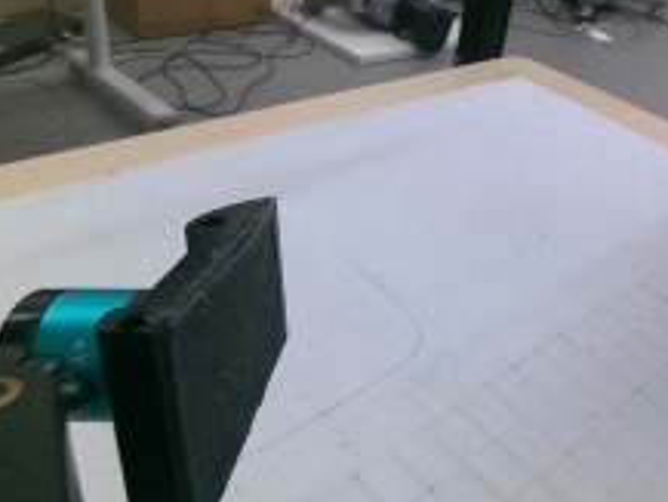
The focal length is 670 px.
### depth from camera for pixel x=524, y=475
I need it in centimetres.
approx. 27.2 cm

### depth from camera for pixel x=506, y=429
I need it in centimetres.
approx. 29.0 cm

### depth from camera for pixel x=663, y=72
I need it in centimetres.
approx. 257.2 cm

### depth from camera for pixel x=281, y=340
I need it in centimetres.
approx. 10.4 cm

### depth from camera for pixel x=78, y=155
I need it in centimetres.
approx. 48.3 cm

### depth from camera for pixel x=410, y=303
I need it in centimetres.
approx. 35.6 cm

